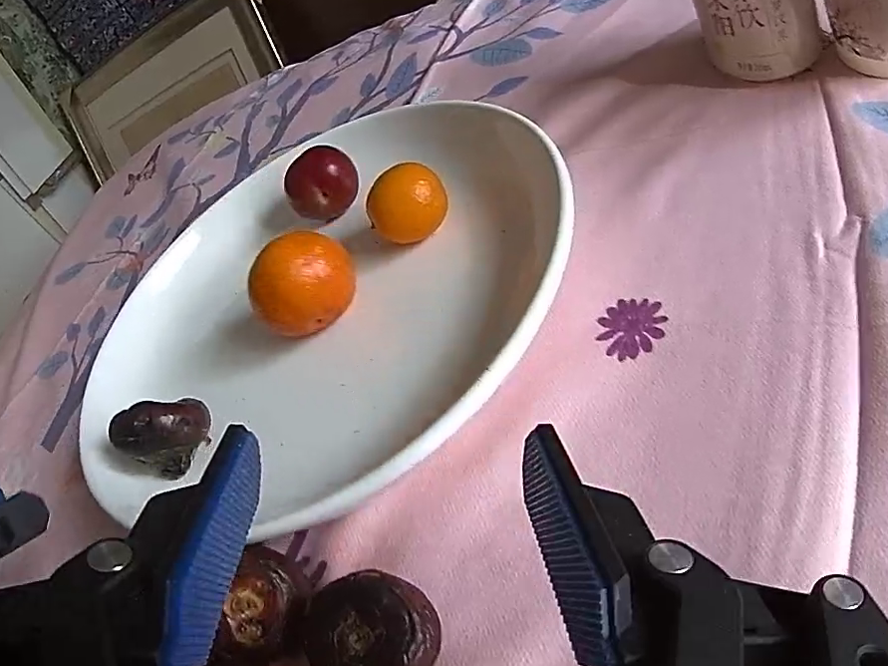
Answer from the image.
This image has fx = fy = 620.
**Question:** In photo terms, if a rope tied to the small orange at (303, 276) is pulled leftwards, does the small orange at (303, 276) move toward the centre or away from the centre?
**Answer:** away from the centre

**Question:** Which side of the photo is the small orange at (303, 276) not on, left or right?
**Answer:** right

